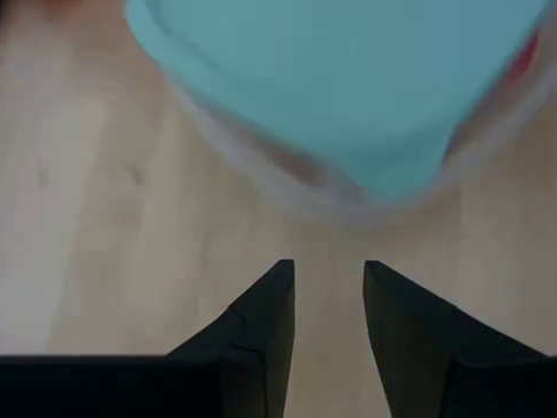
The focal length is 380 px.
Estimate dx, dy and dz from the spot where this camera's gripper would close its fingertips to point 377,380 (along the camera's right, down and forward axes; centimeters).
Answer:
(3.0, 5.8, 5.9)

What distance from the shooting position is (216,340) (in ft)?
0.20

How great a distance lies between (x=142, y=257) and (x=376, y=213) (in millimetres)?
132

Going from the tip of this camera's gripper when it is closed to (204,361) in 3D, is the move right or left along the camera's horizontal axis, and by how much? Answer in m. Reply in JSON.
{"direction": "left", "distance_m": 0.022}

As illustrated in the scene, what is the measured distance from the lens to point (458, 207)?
17.9 centimetres

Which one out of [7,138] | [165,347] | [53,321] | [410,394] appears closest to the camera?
[410,394]

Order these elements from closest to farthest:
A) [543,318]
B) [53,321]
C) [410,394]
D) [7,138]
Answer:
1. [410,394]
2. [543,318]
3. [53,321]
4. [7,138]

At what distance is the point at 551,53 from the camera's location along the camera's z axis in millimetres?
188

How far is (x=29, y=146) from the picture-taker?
26.2cm

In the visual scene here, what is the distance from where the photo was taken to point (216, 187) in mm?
216

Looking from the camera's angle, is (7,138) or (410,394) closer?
(410,394)

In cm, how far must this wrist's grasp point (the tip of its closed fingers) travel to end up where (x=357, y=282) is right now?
7.9

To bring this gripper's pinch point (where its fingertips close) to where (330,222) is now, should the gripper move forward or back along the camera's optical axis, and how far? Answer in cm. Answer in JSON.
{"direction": "forward", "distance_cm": 8.5}

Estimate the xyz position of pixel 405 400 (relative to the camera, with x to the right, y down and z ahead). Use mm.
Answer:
(26, 39, 75)

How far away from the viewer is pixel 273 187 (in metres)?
0.21

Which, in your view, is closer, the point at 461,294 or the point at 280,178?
the point at 461,294

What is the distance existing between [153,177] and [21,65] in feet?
0.51

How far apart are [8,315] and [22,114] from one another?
5.44 inches

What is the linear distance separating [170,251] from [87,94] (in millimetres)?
132

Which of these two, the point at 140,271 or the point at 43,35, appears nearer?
the point at 140,271

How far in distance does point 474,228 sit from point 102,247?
8.00 inches

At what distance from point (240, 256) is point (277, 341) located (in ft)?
0.43

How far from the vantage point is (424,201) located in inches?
7.26

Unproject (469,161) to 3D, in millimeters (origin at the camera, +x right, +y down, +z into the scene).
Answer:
(96, -24, 184)

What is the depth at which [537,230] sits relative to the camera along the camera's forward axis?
0.549 feet

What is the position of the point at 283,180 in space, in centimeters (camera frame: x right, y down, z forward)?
(0.3, -1.6, 20.7)

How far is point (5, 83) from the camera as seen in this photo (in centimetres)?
28.5
